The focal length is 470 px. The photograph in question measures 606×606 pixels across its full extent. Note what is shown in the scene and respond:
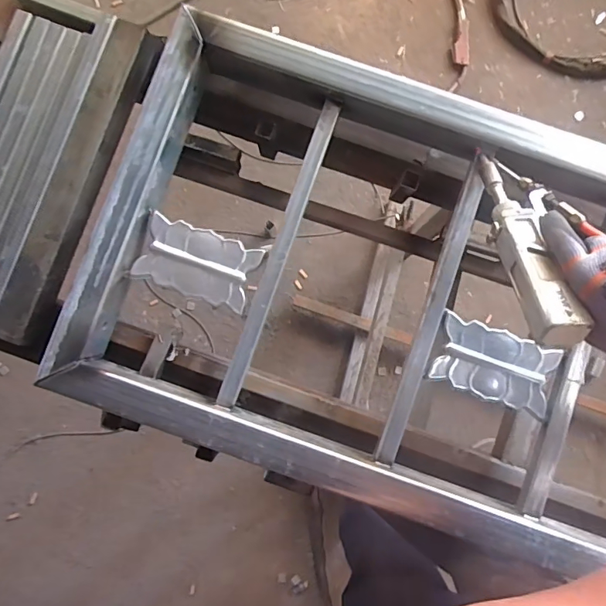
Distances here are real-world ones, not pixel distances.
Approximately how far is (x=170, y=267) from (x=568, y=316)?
397 millimetres

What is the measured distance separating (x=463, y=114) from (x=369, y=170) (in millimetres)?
133

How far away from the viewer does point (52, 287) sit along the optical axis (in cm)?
56.4

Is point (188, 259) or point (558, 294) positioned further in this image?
point (188, 259)

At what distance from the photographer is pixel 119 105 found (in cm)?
58.3

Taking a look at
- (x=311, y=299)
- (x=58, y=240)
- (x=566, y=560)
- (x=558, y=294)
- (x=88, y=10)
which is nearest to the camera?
(x=558, y=294)

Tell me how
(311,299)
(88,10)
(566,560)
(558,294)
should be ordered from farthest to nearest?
(311,299) → (88,10) → (566,560) → (558,294)

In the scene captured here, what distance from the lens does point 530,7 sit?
5.050 ft

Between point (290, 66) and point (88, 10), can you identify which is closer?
point (290, 66)

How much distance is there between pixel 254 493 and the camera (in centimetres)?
137.4

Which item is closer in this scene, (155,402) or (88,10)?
(155,402)

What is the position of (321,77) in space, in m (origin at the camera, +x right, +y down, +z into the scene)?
(0.021, -0.255, 0.530)

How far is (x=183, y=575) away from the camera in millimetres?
1369

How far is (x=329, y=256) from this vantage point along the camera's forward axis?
145.8 cm

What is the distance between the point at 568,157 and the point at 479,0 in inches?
52.22

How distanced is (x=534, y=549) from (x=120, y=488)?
1.200m

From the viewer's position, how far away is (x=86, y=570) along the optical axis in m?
1.385

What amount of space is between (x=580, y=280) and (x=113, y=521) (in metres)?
1.398

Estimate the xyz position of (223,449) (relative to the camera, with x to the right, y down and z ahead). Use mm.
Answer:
(-83, 154, 492)

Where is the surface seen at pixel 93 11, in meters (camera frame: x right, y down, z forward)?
(-0.272, -0.378, 0.608)

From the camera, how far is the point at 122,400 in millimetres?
491

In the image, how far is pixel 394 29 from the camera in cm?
153.3

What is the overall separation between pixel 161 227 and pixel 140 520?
1.128 metres
